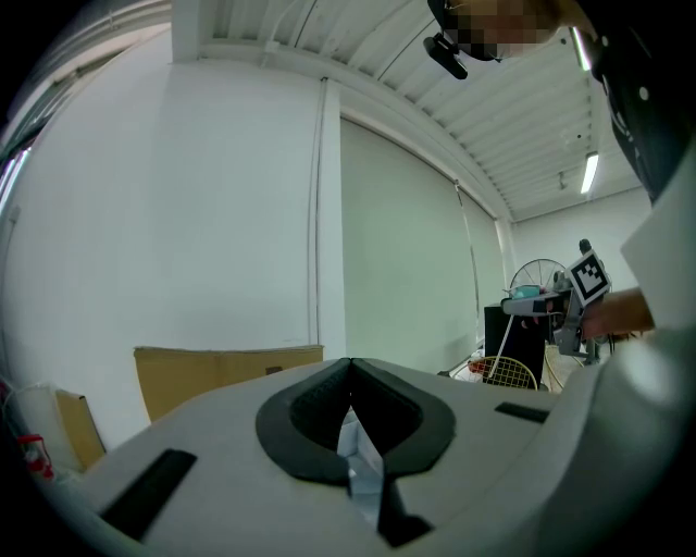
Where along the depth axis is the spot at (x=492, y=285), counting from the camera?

around 1904 mm

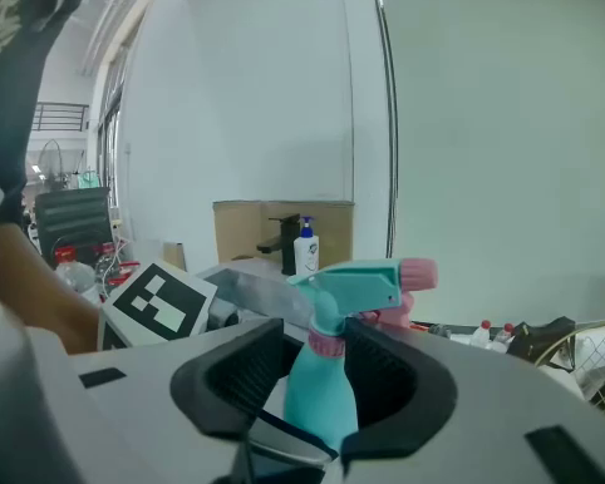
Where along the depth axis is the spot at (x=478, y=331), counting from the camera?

around 477 mm

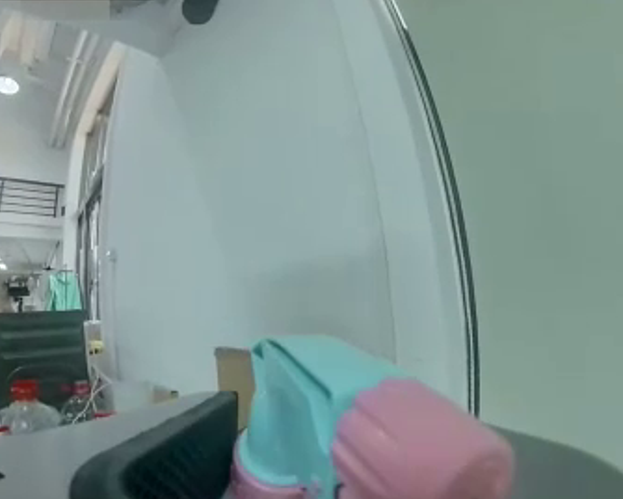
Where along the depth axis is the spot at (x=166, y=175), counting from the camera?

around 1180 mm

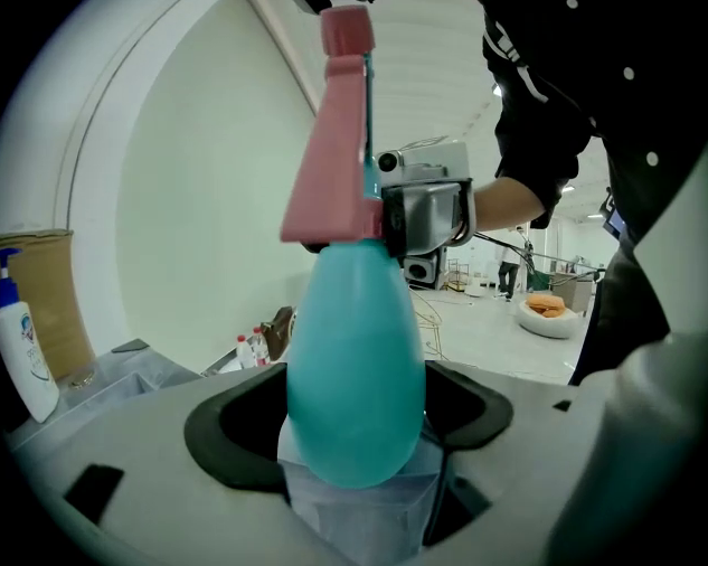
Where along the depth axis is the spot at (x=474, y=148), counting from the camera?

around 1887 mm

